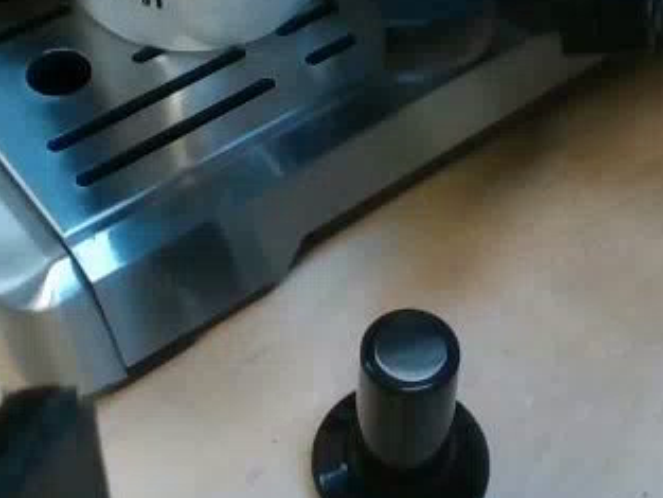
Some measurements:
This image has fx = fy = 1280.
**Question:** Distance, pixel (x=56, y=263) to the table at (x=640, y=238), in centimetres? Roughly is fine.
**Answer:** Around 19 cm

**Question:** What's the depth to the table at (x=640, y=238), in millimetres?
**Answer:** Around 413 mm

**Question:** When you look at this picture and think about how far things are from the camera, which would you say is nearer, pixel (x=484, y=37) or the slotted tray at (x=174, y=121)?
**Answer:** Pixel (x=484, y=37)

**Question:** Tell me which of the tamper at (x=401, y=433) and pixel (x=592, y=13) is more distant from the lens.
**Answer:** The tamper at (x=401, y=433)

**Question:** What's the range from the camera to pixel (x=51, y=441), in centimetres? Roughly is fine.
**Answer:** Around 10 cm

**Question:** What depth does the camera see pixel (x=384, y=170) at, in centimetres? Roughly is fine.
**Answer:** Around 39 cm

